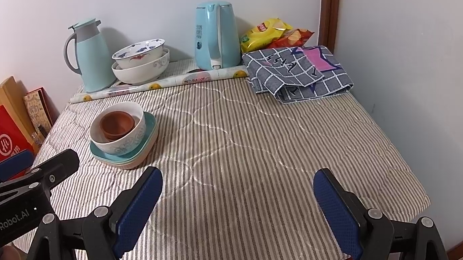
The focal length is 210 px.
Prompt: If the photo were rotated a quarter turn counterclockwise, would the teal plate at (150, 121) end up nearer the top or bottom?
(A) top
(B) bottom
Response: B

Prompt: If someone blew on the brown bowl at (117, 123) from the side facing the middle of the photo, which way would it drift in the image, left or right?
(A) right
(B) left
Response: B

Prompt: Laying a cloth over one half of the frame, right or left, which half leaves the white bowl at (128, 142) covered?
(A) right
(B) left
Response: B

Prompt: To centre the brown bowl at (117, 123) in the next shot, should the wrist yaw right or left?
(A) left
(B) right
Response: A

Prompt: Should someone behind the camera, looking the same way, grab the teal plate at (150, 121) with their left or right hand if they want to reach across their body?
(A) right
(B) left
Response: A

